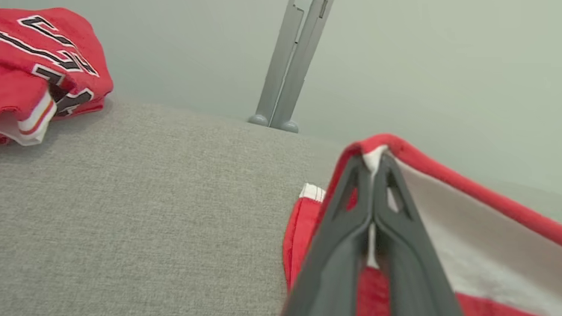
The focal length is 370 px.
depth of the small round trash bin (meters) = Small round trash bin not visible.
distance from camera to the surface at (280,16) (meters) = 0.676
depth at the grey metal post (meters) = 0.676
